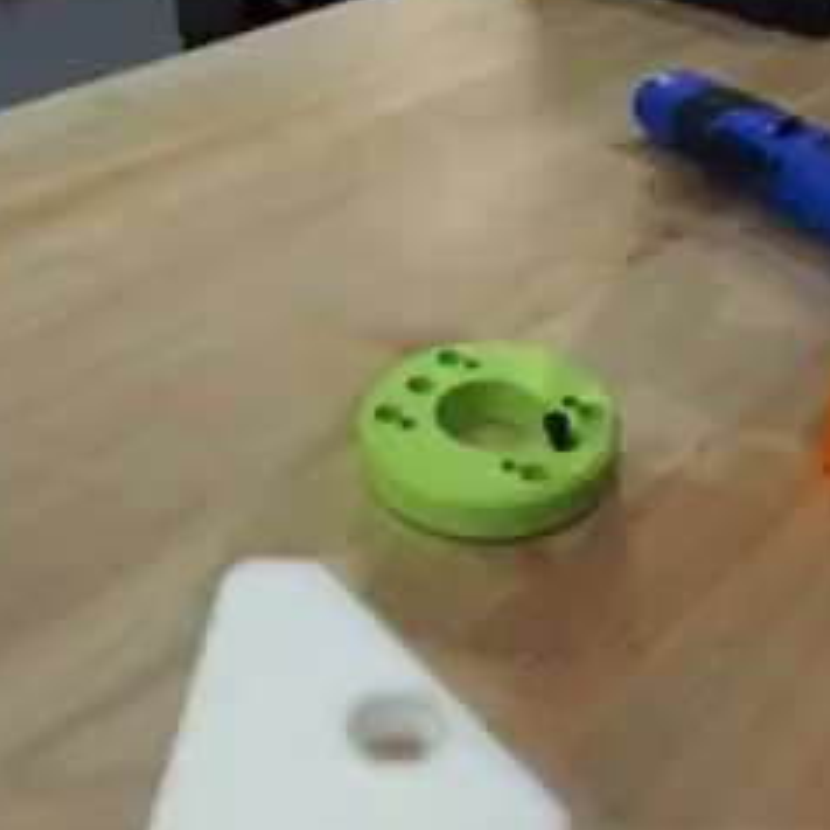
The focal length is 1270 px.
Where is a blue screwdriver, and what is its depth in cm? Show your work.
Pixel: (814, 173)
Opposite edges: (769, 209), (812, 124)
Span in the image = √((812 - 769)² + (209 - 124)²) = 95 px
Real span ≈ 4.2 cm
Distance from the camera = focal length · real span / span in the image = 1270 · 4.2 / 95 = 56.1 cm
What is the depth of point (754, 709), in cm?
36.7
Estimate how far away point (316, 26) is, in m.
0.75
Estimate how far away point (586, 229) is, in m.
0.58
